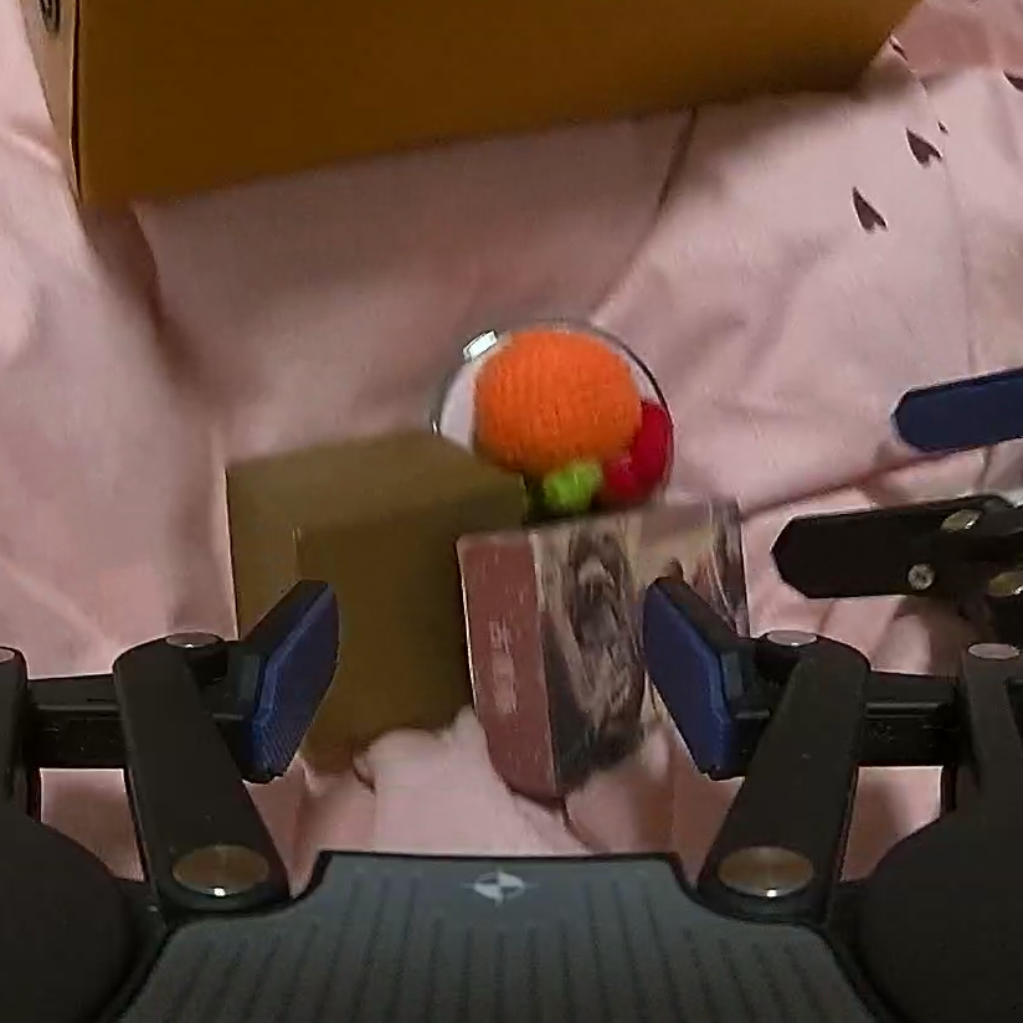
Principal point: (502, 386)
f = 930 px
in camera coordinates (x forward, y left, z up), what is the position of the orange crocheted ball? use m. (0.223, -0.015, -0.005)
